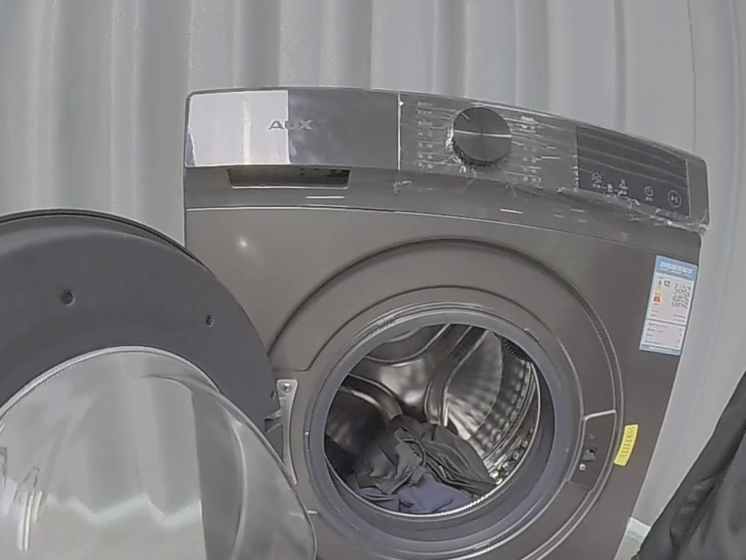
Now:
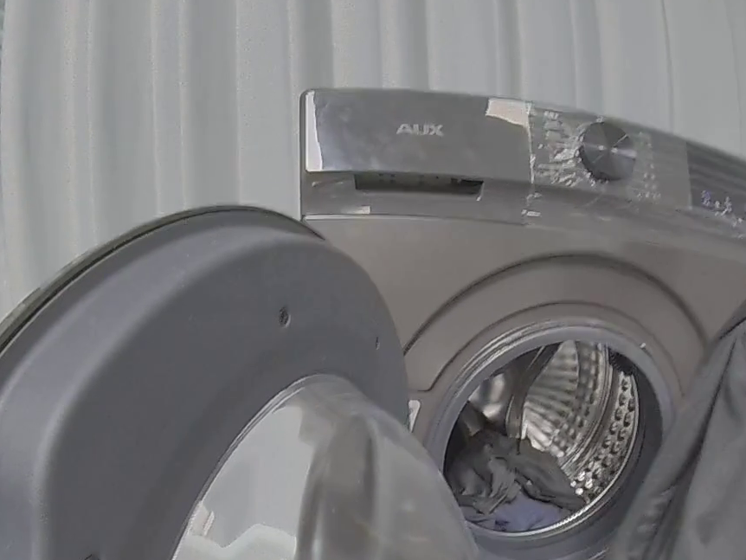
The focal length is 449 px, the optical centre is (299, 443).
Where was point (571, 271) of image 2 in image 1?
[447, 255]
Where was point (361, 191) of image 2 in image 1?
[235, 184]
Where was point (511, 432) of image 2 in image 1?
[429, 418]
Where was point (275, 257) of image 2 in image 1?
[54, 250]
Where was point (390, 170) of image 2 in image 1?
[260, 164]
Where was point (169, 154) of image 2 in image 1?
[120, 147]
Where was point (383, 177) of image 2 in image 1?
[255, 171]
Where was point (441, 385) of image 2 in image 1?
[319, 364]
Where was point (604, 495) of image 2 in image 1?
[506, 483]
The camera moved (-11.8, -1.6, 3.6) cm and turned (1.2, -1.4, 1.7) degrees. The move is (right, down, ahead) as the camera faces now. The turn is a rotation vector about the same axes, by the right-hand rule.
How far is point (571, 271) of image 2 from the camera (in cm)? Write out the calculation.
Same point in image 1: (447, 255)
Lens distortion: too large to triangulate
Depth by eye ≈ 39.6 cm
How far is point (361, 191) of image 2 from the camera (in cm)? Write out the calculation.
Same point in image 1: (235, 184)
Lens distortion: too large to triangulate
Depth by eye ≈ 38.1 cm
